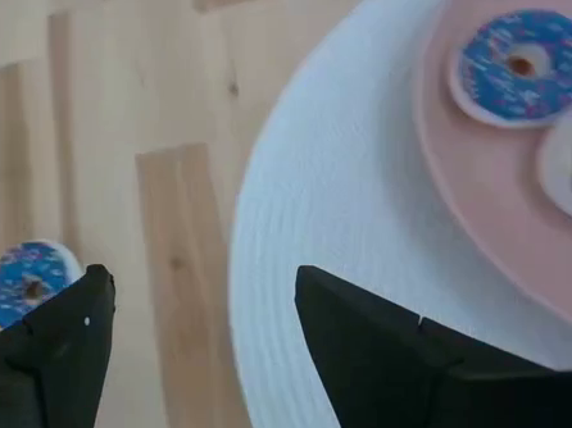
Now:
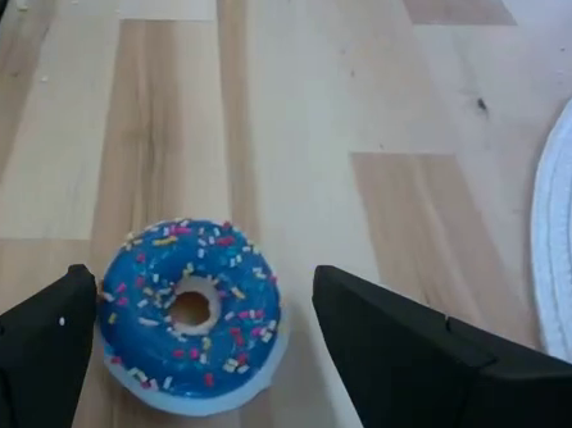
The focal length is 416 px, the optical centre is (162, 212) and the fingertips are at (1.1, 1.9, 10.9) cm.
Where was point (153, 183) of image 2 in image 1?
[18, 206]
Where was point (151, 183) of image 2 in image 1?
[17, 206]
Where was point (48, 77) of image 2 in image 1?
out of view
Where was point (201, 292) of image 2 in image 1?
[40, 281]
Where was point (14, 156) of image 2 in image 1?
out of view
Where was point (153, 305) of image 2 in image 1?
[11, 296]
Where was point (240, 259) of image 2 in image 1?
[48, 265]
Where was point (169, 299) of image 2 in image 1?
[23, 289]
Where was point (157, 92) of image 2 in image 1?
[14, 132]
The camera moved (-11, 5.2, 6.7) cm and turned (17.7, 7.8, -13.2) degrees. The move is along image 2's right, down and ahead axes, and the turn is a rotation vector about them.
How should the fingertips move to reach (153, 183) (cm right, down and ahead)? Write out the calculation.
Same point in image 1: (18, 206)
Lens distortion: small
Corrected for the turn = (18, 206) rotated by (-17.7, -7.8, 13.2) degrees = (-65, 297)
Shift in x = -65 − 153 = -218 px
Pixels from centre = -65 − 162 = -227 px
Depth = (focal length × move right − pixels from centre × move ahead) ÷ shift = (416 × (-11) − (-227) × 6.7) ÷ (-218) = (-4576 − (-1520.9)) ÷ (-218) = -3055.1 ÷ (-218) = 14.0 cm
Right of the camera = (x − centre x) × depth ÷ focal length = (153 − 162) × 14.0 ÷ 416 = -0.3 cm
Down from the camera = (y − centre y) × depth ÷ focal length = (183 − 212) × 14.0 ÷ 416 = -1.0 cm
From the fingertips = (right, down, depth) − fingertips = (-0.3, -1.0, 14.0) − (1.1, 1.9, 10.9) = (-1.4, -2.9, 3.1) cm
If I closed now, would that point be between the fingertips? no
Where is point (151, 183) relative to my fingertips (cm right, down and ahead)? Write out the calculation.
Same point in image 1: (17, 206)
Lens distortion: small
Corrected for the turn = (17, 206) rotated by (-17.7, -7.8, 13.2) degrees = (-66, 297)
Shift in x = -66 − 151 = -217 px
Pixels from centre = -66 − 162 = -228 px
Depth = (focal length × move right − pixels from centre × move ahead) ÷ shift = (416 × (-11) − (-228) × 6.7) ÷ (-217) = (-4576 − (-1527.6)) ÷ (-217) = -3048.4 ÷ (-217) = 14.0 cm
Right of the camera = (x − centre x) × depth ÷ focal length = (151 − 162) × 14.0 ÷ 416 = -0.4 cm
Down from the camera = (y − centre y) × depth ÷ focal length = (183 − 212) × 14.0 ÷ 416 = -1.0 cm
From the fingertips = (right, down, depth) − fingertips = (-0.4, -1.0, 14.0) − (1.1, 1.9, 10.9) = (-1.5, -2.9, 3.1) cm
If I closed now, would that point be between the fingertips? no
